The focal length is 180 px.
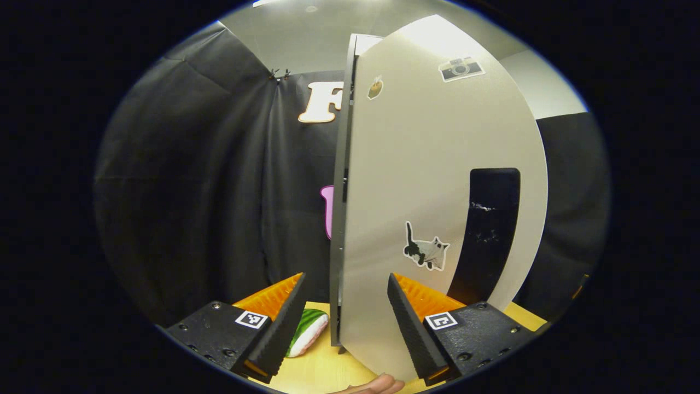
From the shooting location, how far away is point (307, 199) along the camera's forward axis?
742 millimetres

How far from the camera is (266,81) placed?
622 mm

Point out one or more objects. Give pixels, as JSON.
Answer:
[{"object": "dark handle", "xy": [486, 230]}, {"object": "cat sticker", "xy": [426, 253]}]

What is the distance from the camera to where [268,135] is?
73.5cm

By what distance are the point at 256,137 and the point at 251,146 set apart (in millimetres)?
62

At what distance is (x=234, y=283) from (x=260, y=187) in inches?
19.29

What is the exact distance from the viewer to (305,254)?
75.3 cm

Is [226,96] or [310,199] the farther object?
[310,199]

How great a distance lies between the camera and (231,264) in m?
0.528

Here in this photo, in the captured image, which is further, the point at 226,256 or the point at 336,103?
the point at 336,103

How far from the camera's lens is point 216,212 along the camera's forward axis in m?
0.476

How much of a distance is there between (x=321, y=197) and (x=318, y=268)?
0.384 m

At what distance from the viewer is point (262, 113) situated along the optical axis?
684 millimetres

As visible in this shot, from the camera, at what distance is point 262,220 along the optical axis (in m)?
0.739

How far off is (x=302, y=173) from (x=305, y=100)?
42.5cm

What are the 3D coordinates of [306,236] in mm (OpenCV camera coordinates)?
(-192, 188, 751)

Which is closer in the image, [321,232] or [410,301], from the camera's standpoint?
[410,301]

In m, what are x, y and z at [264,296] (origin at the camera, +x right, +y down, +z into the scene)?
(-0.055, 0.072, 0.087)
